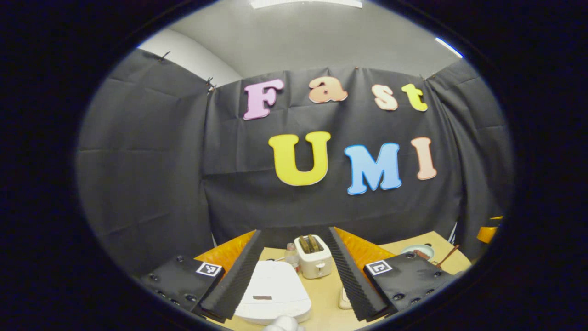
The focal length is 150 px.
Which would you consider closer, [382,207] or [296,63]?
[382,207]

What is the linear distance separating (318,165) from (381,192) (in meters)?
0.440

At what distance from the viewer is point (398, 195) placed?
2.436ft

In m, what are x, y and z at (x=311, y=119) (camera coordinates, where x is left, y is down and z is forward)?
(-0.104, -0.336, 0.869)

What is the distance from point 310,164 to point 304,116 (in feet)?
1.129

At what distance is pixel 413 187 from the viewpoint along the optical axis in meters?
0.718

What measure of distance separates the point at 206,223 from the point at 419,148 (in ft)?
5.313

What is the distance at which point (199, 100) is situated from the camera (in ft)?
2.986

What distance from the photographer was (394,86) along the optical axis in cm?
75.5

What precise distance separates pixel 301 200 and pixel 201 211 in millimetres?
732

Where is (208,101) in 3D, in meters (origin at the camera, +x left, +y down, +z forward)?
(0.759, -0.657, 1.005)

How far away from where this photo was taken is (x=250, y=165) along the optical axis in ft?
2.979

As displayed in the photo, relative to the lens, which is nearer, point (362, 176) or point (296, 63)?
point (362, 176)

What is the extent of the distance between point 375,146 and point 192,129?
126.9cm

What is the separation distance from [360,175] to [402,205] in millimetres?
386

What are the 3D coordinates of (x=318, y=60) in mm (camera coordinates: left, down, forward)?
(-383, -1931, 1736)

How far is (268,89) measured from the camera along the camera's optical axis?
952 mm

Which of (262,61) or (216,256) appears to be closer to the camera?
(216,256)

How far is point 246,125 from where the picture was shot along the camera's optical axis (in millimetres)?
939

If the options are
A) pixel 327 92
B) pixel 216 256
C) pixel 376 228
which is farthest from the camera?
pixel 327 92

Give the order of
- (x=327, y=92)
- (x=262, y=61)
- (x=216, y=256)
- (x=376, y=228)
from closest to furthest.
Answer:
(x=216, y=256) < (x=376, y=228) < (x=327, y=92) < (x=262, y=61)

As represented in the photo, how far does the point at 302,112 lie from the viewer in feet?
2.904

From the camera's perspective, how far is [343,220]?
80.6 centimetres
